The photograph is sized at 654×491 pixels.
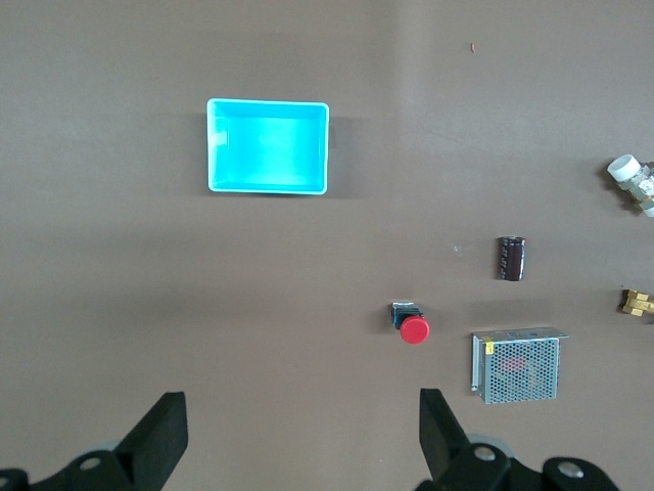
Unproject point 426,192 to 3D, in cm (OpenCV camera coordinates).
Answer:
(13.7, -8.1, 56.2)

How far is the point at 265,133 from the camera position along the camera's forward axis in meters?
0.539

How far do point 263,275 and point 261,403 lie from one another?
202 millimetres

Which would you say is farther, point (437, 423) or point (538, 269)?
point (538, 269)

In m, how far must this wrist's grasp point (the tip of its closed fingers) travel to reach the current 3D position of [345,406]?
0.486

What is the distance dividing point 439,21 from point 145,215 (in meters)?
0.478

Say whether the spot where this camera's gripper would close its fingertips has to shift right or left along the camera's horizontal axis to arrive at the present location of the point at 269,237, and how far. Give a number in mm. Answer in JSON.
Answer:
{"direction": "left", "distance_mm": 76}

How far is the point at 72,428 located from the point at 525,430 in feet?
2.336

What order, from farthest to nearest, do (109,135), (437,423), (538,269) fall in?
(538,269)
(109,135)
(437,423)

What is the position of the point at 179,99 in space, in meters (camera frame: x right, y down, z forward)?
(-0.202, -0.201, 0.526)

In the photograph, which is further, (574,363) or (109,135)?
(574,363)

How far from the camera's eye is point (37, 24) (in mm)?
503

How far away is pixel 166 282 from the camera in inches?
22.36

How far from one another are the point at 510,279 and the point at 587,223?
0.480ft

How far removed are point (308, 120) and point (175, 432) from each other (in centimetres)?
46.5

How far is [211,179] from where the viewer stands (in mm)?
474

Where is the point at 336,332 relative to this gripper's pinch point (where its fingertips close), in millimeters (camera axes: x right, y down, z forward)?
(20, 62, 428)

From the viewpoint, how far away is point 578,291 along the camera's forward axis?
59.7 cm

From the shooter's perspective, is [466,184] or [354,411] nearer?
[466,184]

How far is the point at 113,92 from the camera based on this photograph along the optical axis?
0.521 meters

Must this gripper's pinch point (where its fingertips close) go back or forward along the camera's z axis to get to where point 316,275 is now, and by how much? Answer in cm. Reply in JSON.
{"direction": "forward", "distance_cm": 41.2}

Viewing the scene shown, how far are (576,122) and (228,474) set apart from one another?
29.27 inches

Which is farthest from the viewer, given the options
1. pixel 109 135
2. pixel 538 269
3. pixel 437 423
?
pixel 538 269

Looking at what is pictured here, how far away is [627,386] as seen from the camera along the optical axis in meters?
0.628

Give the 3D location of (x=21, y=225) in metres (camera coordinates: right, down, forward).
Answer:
(-0.428, -0.034, 0.545)

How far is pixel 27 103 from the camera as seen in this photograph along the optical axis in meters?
0.519

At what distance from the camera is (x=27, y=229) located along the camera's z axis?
1.793ft
